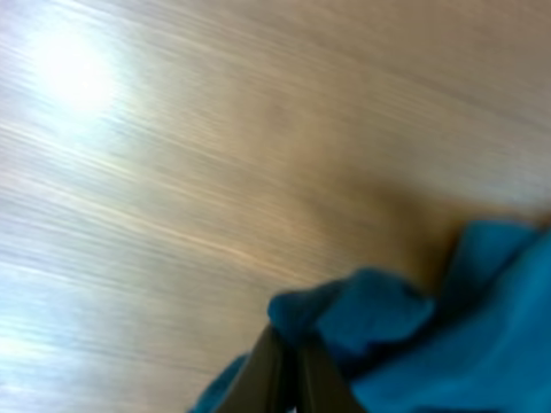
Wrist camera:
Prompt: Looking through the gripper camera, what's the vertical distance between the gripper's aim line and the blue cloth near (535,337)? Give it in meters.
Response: down by 0.121 m

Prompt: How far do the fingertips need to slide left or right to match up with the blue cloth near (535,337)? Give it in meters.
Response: right by 0.167 m

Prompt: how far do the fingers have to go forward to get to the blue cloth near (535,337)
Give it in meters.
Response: 0.119 m

